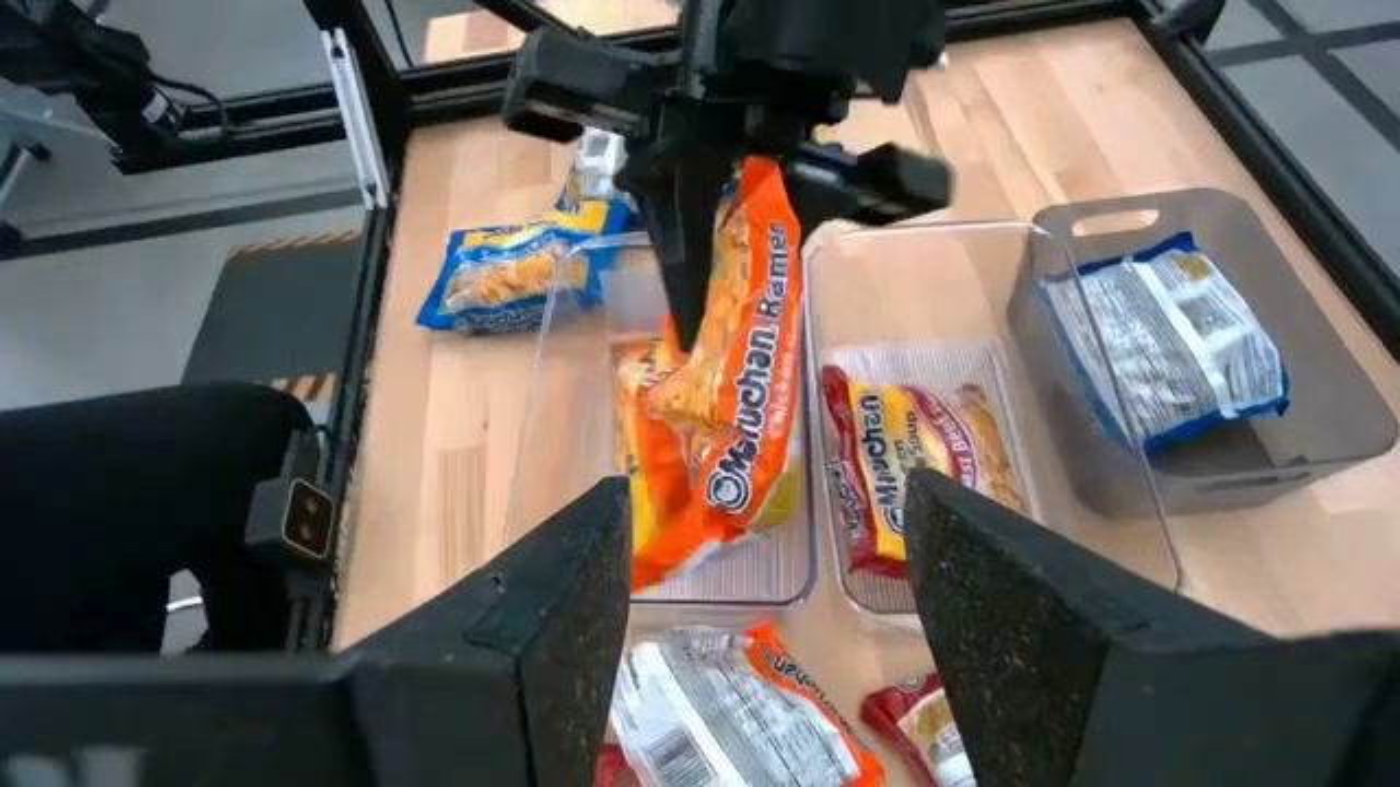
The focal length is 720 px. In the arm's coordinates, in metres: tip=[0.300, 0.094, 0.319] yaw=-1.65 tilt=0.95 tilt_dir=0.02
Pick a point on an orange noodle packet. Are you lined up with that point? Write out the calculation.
Orange noodle packet: at (733, 361)
Where the gripper would land, going straight down: (807, 748)
Offset right in the image ~ -0.013 m
Offset up in the image ~ 0.091 m
Image right, in the arm's axes = (cos(yaw), sin(yaw)) = (cos(-1.65), sin(-1.65)) = (-0.079, -0.997)
Image up, in the arm's axes = (-sin(yaw), cos(yaw)) = (0.997, -0.079)
Move = offset right * image right + offset up * image up = -0.013 * (-0.079, -0.997) + 0.091 * (0.997, -0.079) = (0.092, 0.006) m
Target = tip + move = (0.300, 0.094) + (0.092, 0.006) = (0.392, 0.100) m
Distance to move = sqrt(0.092**2 + 0.006**2) = 0.092 m
Lined up (within 0.02 m)? 0.092 >= 0.02, so no
